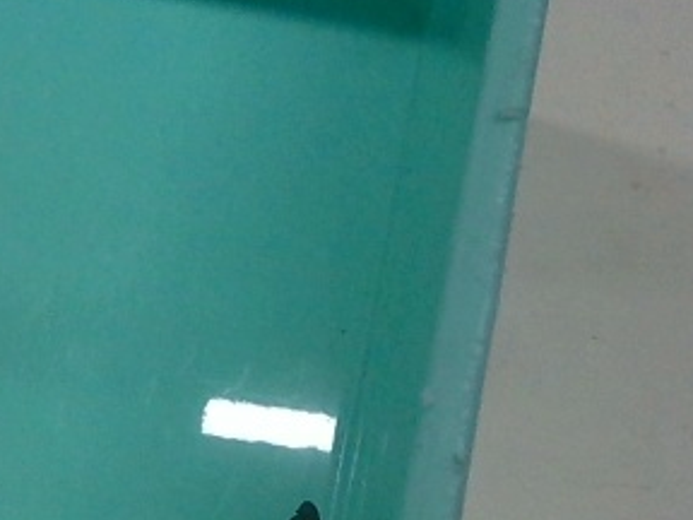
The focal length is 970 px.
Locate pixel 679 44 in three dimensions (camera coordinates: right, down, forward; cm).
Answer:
(7.7, -5.0, 23.6)

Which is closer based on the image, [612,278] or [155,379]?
[155,379]

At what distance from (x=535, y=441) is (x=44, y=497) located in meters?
0.097

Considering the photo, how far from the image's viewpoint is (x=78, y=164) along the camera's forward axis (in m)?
0.181

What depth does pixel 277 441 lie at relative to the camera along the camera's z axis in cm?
16.3

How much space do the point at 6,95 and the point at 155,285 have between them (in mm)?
50

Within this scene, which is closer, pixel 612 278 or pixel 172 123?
pixel 172 123

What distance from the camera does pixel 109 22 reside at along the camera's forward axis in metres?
0.193

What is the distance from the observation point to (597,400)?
201 mm

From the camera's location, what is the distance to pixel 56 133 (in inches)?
7.21

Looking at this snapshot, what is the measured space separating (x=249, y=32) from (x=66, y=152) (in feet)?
0.142

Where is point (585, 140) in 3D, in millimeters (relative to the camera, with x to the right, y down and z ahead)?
(54, -27, 225)

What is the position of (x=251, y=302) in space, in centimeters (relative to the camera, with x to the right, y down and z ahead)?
(-1.7, 0.8, 17.3)

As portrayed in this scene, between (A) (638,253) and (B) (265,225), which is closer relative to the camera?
(B) (265,225)

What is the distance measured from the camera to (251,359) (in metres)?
0.168

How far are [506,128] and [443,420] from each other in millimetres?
23

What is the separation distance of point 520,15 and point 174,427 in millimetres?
108

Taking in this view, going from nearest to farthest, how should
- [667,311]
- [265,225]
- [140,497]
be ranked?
1. [140,497]
2. [265,225]
3. [667,311]

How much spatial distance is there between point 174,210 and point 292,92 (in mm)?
33

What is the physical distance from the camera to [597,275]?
0.696 ft

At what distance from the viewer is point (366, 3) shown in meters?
0.196

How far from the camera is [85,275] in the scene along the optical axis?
173mm

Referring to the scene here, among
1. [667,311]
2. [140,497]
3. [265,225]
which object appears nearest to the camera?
[140,497]
